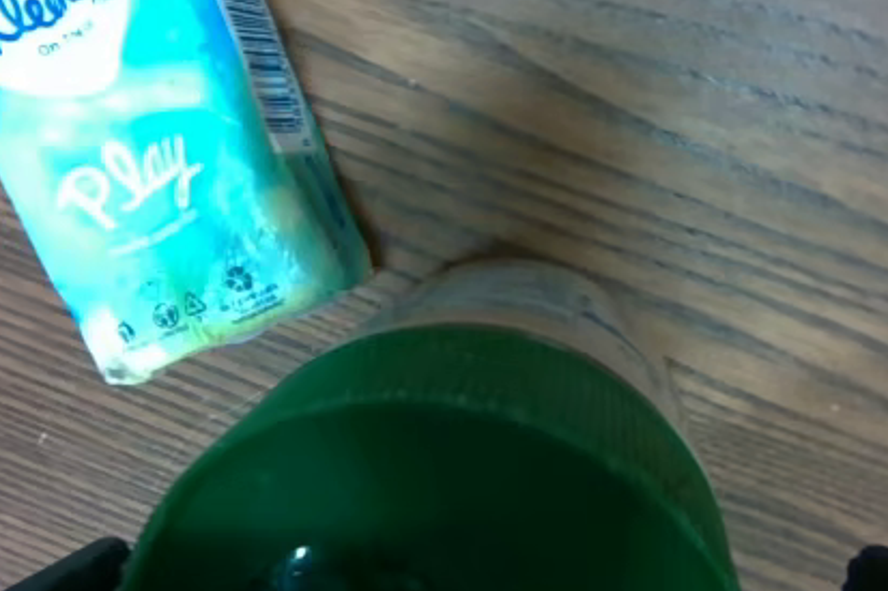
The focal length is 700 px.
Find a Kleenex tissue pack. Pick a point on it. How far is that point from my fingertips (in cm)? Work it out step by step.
Where the fingertips would meet: at (510, 579), depth ≈ 9.5 cm
Kleenex tissue pack: at (104, 37), depth ≈ 11.2 cm
Forward = object depth − fingertip depth = 11.2 − 9.5 = 1.7 cm
Right of the fingertips ≈ -6.6 cm
Down from the fingertips ≈ -8.1 cm
Total distance = √(forward² + right² + down²) = √(1.7² + (-6.6)² + (-8.1)²) = 10.6 cm
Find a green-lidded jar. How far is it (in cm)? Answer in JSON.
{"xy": [435, 544], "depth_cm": 6.5}
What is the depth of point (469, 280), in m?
0.124
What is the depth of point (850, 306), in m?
0.138
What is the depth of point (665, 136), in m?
0.134
